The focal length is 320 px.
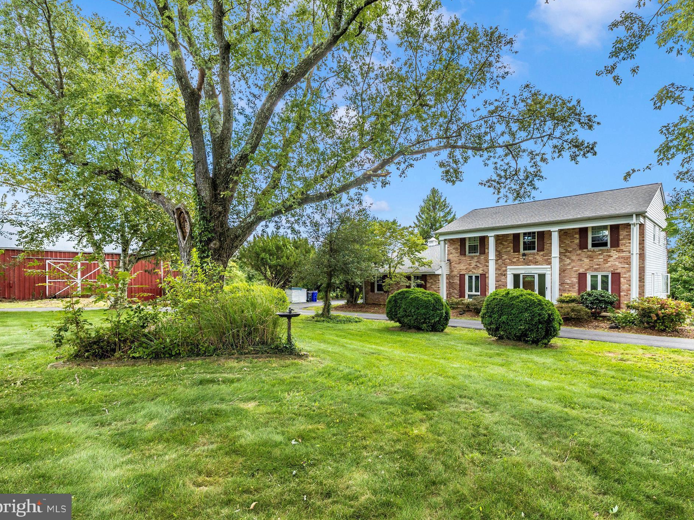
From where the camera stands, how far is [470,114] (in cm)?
819

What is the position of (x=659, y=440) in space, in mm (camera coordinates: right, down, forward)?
(3085, 1782, 3102)

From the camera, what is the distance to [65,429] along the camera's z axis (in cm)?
303

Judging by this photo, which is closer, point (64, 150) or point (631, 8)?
point (631, 8)

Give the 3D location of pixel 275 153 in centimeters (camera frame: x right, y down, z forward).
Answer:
(-169, -251, 745)

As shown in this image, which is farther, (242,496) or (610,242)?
(610,242)

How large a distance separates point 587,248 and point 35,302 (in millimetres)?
28605

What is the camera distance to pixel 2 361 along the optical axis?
541cm

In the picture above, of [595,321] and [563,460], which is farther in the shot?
[595,321]

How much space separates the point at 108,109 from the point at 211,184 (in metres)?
2.84

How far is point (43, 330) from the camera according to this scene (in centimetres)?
856

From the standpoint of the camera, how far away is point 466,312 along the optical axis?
1809 centimetres

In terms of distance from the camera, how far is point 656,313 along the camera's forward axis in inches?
441

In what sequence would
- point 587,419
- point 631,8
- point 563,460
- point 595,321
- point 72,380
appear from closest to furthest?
point 563,460 → point 587,419 → point 72,380 → point 631,8 → point 595,321

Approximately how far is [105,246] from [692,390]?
16.9m

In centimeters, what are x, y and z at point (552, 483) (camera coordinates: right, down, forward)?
(158, 172, 243)

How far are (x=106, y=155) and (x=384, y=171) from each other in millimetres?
6795

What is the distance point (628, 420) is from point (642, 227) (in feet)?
51.4

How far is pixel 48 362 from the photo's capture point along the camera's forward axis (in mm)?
5266

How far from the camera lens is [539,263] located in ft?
56.9

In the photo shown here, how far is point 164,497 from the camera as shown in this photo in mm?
2163

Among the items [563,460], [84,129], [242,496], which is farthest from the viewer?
[84,129]

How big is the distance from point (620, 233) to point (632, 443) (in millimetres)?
16073
